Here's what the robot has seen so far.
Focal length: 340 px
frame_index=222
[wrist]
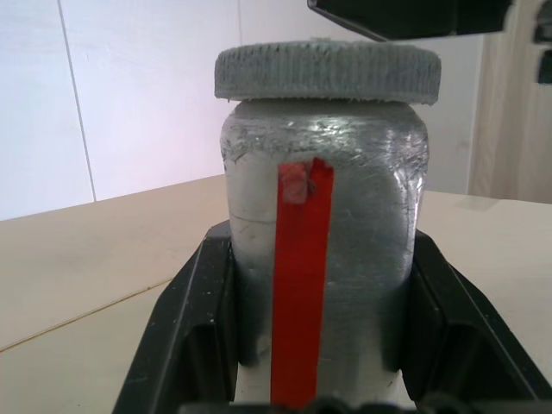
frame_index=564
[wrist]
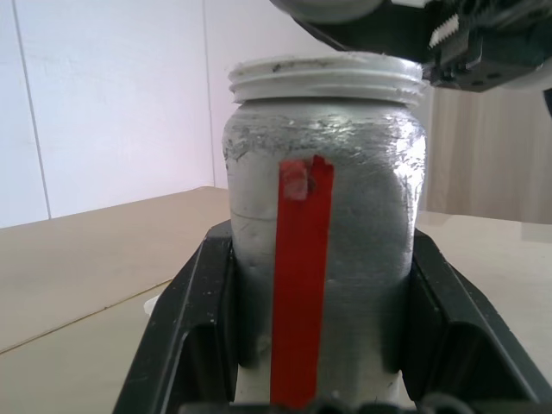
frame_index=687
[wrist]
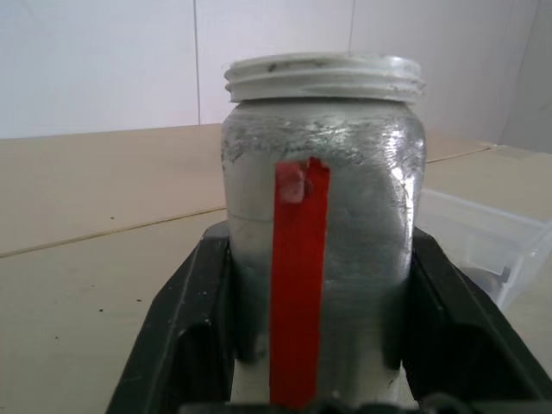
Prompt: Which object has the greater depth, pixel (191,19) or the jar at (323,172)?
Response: Pixel (191,19).

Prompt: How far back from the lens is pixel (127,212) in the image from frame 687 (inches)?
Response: Roughly 10.6 inches.

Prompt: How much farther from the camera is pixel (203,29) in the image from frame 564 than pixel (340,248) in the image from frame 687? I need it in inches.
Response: 29.8 inches.

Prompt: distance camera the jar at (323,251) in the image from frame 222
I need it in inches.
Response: Roughly 2.4 inches.

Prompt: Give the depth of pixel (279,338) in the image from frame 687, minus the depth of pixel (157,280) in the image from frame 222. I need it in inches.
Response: -10.0 inches.

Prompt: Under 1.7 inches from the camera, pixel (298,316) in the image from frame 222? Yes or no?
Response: No.

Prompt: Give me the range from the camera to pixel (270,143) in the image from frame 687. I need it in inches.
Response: Roughly 2.4 inches.

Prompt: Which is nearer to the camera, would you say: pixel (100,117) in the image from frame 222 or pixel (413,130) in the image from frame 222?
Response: Pixel (413,130) in the image from frame 222.

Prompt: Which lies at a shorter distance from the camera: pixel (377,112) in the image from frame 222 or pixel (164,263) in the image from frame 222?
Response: Pixel (377,112) in the image from frame 222.

